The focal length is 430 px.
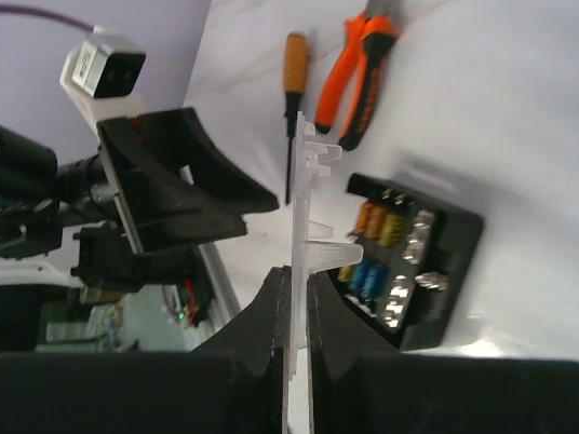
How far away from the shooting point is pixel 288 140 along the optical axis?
0.41m

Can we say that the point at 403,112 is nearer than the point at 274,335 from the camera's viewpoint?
No

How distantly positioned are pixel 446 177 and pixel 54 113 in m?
0.72

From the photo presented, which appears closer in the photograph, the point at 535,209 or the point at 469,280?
the point at 535,209

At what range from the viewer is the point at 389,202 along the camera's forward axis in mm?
262

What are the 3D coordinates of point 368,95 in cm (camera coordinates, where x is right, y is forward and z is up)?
(5.8, 30.7, 8.8)

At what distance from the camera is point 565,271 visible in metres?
0.19

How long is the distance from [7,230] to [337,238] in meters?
0.29

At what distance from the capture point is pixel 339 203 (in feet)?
1.13

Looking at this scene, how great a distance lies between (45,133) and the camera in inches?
29.71

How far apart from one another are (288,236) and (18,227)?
0.24 m

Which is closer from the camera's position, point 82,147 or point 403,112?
point 403,112

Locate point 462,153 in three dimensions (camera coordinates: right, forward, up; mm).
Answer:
(102, 246, 37)

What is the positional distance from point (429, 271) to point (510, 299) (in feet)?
0.14

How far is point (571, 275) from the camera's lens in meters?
0.19

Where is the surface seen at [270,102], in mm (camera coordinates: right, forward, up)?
(-21, 477, 128)

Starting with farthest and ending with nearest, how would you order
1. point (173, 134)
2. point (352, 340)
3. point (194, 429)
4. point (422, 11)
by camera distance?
1. point (173, 134)
2. point (422, 11)
3. point (352, 340)
4. point (194, 429)

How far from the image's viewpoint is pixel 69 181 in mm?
349

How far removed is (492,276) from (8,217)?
0.37 metres

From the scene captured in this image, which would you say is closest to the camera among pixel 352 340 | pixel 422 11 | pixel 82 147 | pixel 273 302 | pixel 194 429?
pixel 194 429

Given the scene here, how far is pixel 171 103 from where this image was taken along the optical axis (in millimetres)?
792

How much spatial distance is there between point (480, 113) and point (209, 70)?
534 millimetres

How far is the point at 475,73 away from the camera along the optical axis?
9.59 inches
